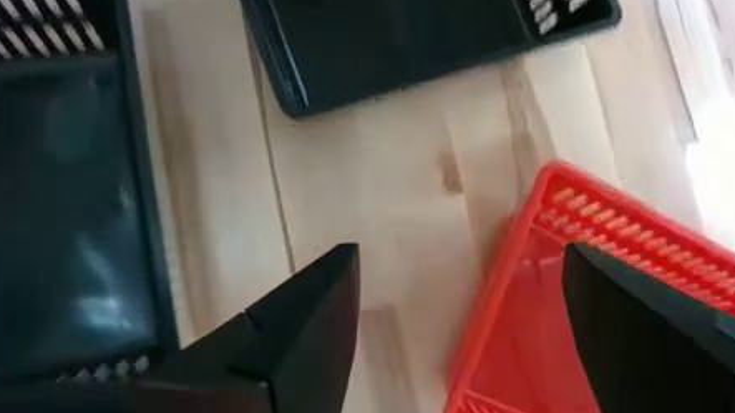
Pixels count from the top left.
the red basket seen at (546, 339) vertical displacement from end effector boresight, wrist camera ... Down by 10.4 cm.
forward fingertip travel left to the red basket seen at (546, 339) ... 12.1 cm.
the red basket seen at (546, 339) left/right of gripper ... Right.
